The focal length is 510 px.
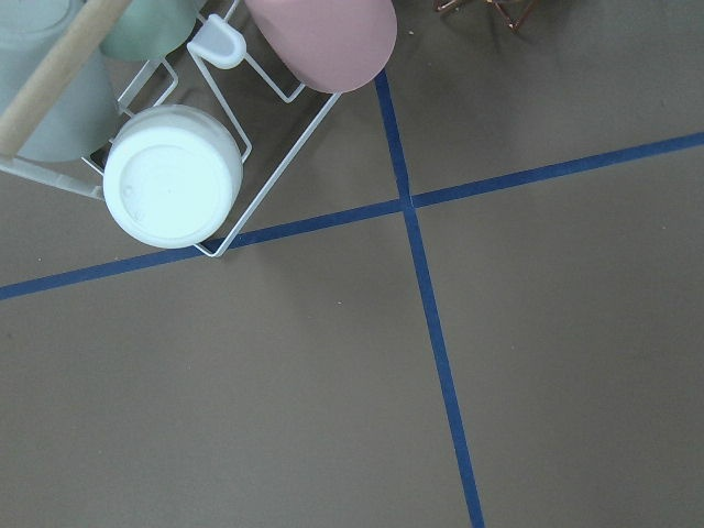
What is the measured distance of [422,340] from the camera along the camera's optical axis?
395 millimetres

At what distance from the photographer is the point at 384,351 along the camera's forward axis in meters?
0.396

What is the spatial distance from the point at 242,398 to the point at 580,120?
13.26 inches

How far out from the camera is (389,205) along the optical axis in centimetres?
39.4

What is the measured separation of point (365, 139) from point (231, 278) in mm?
150

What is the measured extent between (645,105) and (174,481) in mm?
466

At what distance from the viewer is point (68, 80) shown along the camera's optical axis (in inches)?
9.15

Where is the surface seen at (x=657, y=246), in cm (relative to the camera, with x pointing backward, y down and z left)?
(-38.8, -1.5, -23.2)

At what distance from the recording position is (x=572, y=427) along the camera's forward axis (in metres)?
0.392

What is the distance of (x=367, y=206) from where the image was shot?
15.55 inches

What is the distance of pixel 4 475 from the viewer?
1.335 feet

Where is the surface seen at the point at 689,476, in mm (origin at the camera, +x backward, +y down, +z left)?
(-390, 161, -258)

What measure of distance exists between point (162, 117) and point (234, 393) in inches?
8.98

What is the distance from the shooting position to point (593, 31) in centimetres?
38.8

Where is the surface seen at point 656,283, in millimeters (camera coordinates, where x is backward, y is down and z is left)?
(-389, 12, -231)

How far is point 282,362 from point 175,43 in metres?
0.234

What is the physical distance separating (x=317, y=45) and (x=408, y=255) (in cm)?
17.5

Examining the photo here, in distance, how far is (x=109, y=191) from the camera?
0.768 feet
